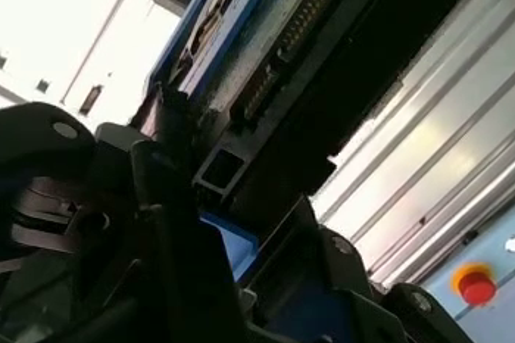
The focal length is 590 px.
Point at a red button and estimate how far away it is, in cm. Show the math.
Pixel: (477, 290)
Edge pixels: (464, 300), (489, 275)
Size in the image = √((489 − 464)² + (300 − 275)²) = 35 px
Actual size ≈ 3.1 cm
Depth = focal length × actual size / size in the image = 590 × 3.1 / 35 = 52.3 cm
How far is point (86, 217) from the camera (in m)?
0.110
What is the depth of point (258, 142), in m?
0.123
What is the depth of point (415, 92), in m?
0.481
